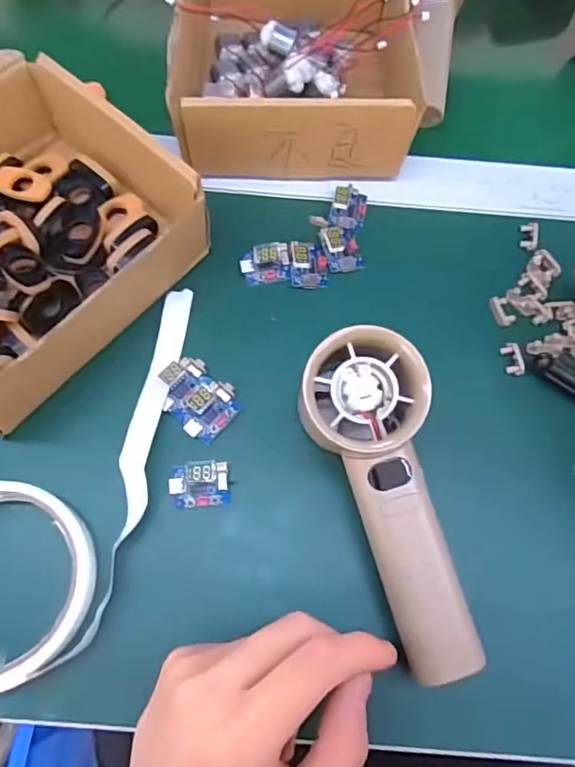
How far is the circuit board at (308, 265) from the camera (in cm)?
32.6
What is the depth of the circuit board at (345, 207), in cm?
34.2
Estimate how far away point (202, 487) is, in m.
0.27
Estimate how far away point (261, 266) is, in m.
0.32
